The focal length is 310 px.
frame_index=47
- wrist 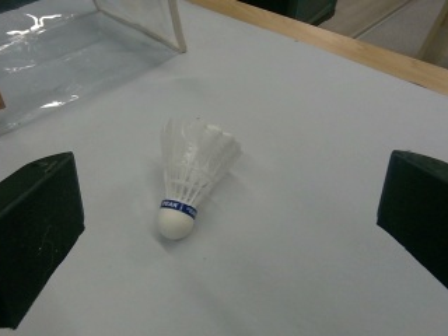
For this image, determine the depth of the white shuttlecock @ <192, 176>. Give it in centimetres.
The depth is 21.0 centimetres.

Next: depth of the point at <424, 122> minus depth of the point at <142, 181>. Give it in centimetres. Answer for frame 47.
The point at <424, 122> is farther by 5.2 centimetres.

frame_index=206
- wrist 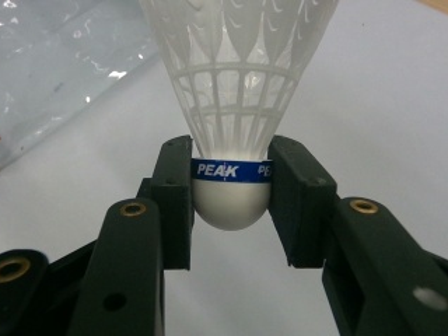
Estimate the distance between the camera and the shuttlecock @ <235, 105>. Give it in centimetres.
About 9.0 centimetres from the camera.

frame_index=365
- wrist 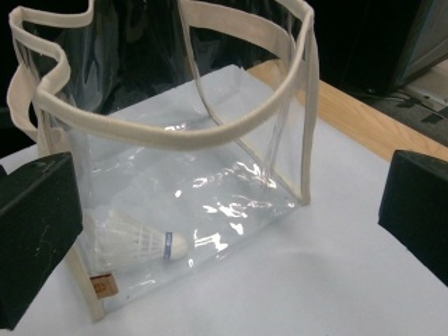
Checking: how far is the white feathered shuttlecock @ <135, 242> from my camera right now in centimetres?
Depth: 29.8 centimetres.

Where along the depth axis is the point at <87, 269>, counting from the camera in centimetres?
It's about 24.3 centimetres away.

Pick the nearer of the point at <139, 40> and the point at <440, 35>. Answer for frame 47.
The point at <139, 40> is in front.

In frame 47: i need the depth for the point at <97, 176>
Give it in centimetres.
That's 25.2 centimetres.

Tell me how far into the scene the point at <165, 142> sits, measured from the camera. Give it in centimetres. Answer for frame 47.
Looks like 22.0 centimetres.

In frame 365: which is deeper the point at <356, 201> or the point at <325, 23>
The point at <325, 23> is farther.

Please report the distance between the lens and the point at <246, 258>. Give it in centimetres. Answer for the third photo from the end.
Approximately 20.6 centimetres.

